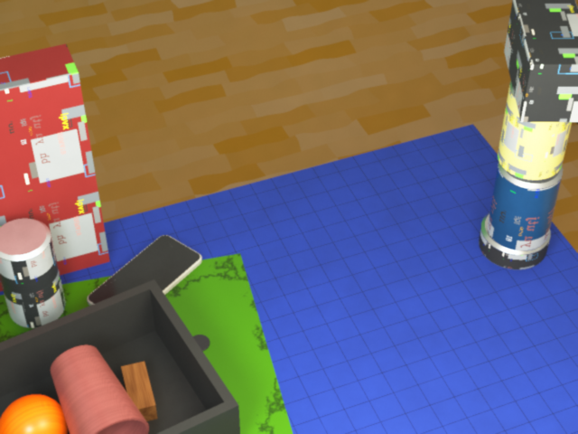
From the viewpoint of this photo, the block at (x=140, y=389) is 1.19 m away.
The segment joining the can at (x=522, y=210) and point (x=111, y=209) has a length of 1.47 m.
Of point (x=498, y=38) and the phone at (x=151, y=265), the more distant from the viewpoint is point (x=498, y=38).
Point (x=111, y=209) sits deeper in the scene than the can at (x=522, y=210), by 1.30 m.
